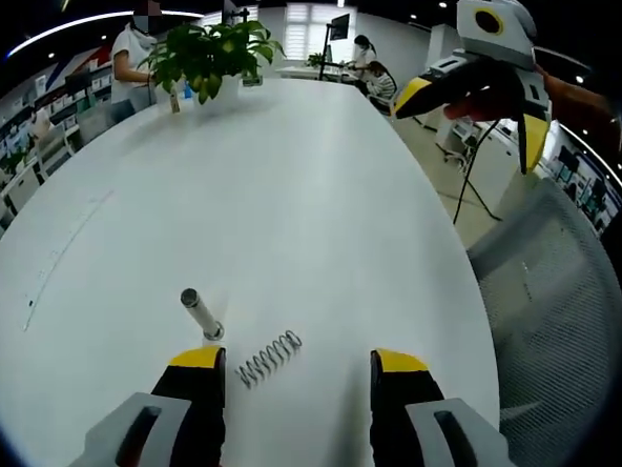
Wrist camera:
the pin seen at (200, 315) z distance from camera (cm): 11.9
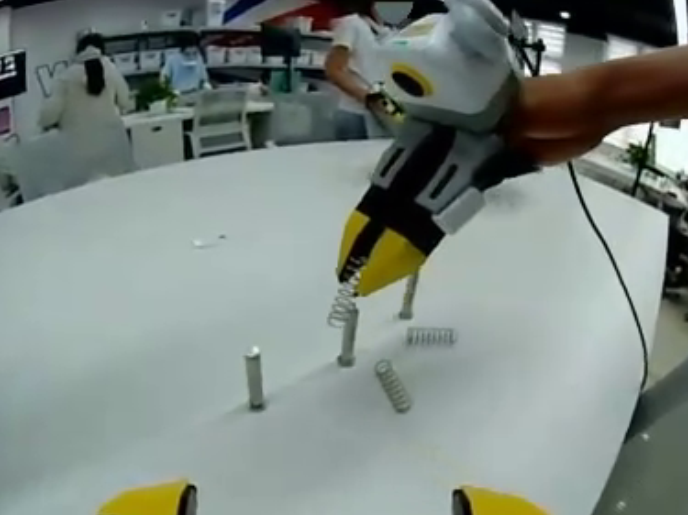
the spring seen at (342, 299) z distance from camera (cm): 25.7
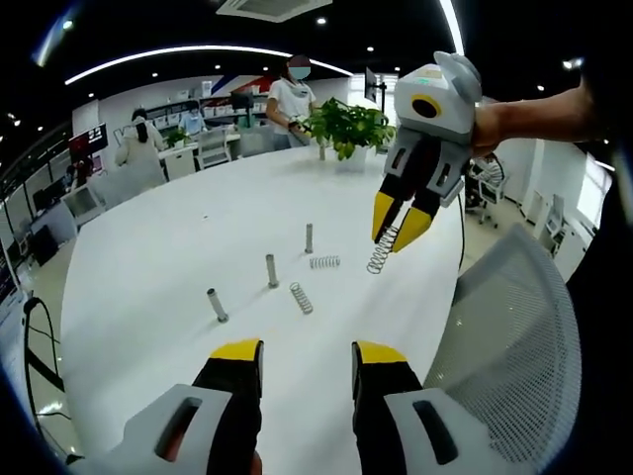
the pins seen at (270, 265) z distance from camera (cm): 29.5
